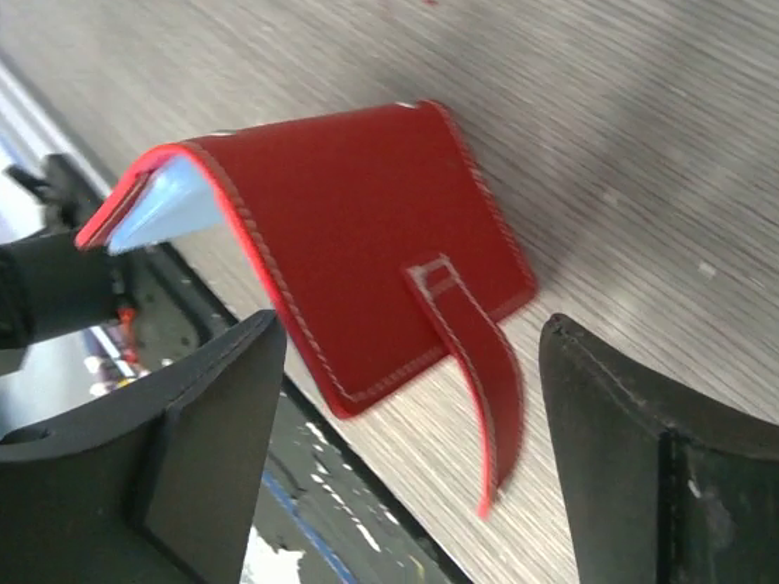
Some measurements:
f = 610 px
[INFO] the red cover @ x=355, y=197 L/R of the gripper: left
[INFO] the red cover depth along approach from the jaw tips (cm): 3
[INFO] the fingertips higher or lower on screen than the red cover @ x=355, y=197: lower
